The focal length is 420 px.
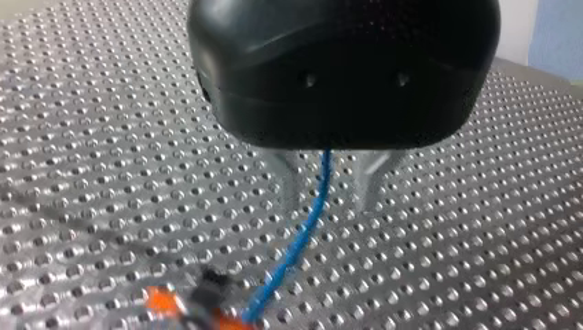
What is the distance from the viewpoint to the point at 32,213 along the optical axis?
261 mm

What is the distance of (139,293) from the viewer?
237 millimetres

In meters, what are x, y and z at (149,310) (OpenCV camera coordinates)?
(-0.081, 0.073, 0.232)

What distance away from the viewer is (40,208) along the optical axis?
0.266 metres

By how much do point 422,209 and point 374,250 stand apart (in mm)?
67

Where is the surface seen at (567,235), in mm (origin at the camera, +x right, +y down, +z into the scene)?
(226, 48, 350)

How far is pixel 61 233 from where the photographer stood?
0.837 feet

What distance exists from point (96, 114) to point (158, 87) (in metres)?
0.069

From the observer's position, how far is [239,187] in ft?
1.032

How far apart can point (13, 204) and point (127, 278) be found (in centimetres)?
9.3

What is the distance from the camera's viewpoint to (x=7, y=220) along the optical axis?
253mm

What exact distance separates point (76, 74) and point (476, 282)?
14.75 inches

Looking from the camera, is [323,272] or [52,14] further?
[52,14]

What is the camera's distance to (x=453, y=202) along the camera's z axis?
1.159ft

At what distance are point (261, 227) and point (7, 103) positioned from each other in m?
0.228

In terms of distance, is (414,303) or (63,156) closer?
(414,303)

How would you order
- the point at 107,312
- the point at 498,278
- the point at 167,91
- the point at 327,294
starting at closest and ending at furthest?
the point at 107,312, the point at 327,294, the point at 498,278, the point at 167,91

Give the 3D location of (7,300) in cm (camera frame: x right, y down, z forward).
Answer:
(-15.2, 6.4, 21.9)

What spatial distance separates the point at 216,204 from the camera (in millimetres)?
298

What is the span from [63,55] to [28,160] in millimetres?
151

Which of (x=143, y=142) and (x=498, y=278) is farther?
(x=143, y=142)

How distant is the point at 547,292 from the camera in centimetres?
29.9

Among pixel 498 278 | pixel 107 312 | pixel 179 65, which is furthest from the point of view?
pixel 179 65
